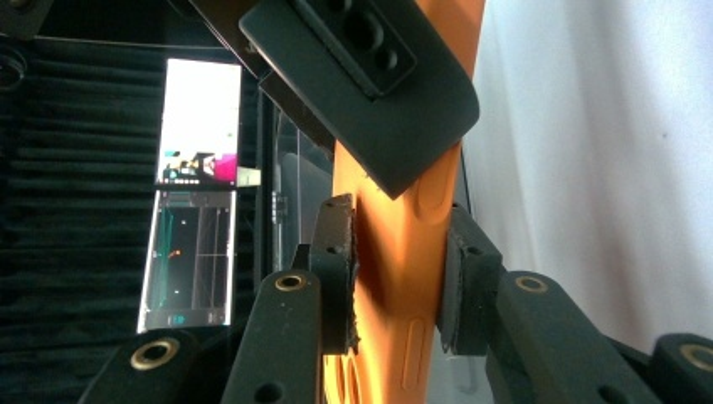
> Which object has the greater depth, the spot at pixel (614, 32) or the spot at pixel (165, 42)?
spot at pixel (165, 42)
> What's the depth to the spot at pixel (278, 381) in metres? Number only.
0.05
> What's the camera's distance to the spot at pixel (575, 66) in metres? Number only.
0.15
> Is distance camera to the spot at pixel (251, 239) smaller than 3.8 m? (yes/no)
Yes.
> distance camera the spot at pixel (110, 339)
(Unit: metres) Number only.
1.80
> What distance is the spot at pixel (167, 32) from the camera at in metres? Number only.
2.08
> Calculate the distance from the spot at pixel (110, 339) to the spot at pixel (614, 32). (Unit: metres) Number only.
2.26
